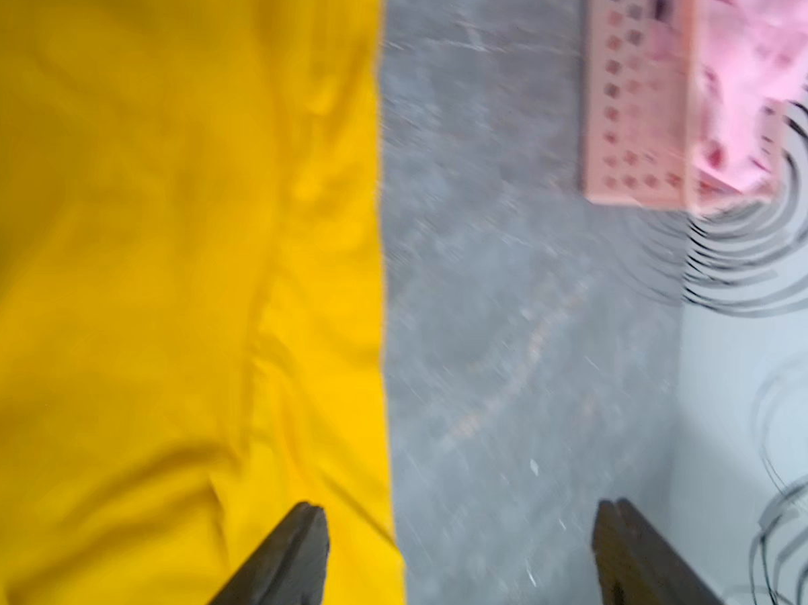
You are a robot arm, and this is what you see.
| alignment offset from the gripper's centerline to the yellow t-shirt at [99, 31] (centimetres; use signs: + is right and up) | [-10.4, 8.5] |
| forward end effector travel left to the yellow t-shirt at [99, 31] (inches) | 3.2 |
